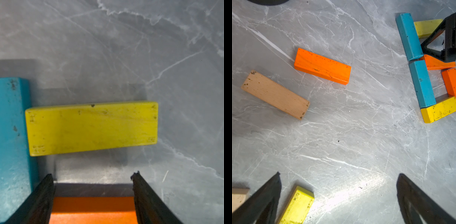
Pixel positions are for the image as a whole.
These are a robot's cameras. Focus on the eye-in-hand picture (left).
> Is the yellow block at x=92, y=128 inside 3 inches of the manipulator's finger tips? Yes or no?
yes
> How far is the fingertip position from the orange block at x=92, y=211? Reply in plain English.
The Euclidean distance from the gripper fingertips to the orange block at x=92, y=211 is 0.9 inches.
